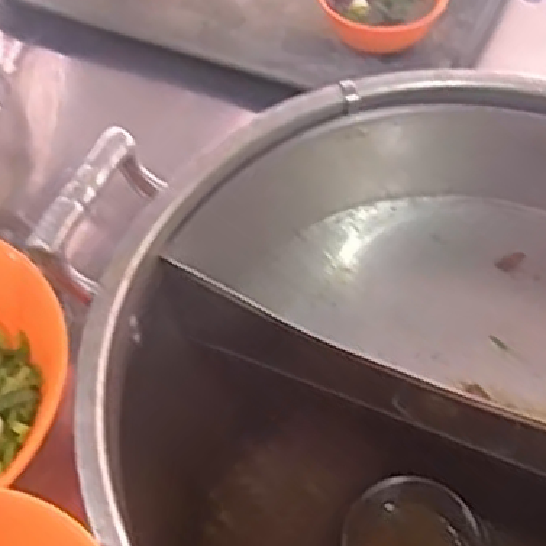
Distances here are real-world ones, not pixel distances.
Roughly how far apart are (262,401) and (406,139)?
30.9 cm

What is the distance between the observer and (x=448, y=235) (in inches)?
26.89

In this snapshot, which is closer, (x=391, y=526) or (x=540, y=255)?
(x=540, y=255)

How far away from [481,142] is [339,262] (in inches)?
6.00

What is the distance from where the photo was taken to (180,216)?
56.9 centimetres

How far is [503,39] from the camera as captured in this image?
80.4cm

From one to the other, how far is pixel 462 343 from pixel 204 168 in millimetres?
232

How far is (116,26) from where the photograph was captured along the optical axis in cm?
74.7

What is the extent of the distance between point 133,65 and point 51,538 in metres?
0.487

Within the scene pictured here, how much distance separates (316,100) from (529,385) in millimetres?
256

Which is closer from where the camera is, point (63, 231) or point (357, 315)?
point (63, 231)

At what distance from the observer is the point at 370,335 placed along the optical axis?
65.3cm

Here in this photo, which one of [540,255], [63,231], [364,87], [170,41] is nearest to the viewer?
[63,231]

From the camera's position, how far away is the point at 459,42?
2.399ft

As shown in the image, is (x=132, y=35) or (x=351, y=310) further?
(x=132, y=35)

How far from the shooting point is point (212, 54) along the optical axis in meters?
0.749

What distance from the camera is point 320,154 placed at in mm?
639

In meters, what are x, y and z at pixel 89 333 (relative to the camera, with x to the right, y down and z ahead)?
(-0.105, 0.035, 0.505)

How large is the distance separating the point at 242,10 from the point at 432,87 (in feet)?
0.759

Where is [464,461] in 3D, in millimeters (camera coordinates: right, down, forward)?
(175, 173, 799)

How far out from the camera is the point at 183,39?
29.47 inches

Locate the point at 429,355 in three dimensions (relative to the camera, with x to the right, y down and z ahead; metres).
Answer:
(0.115, 0.061, 0.643)

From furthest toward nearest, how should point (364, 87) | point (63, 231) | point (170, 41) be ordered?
point (170, 41), point (364, 87), point (63, 231)
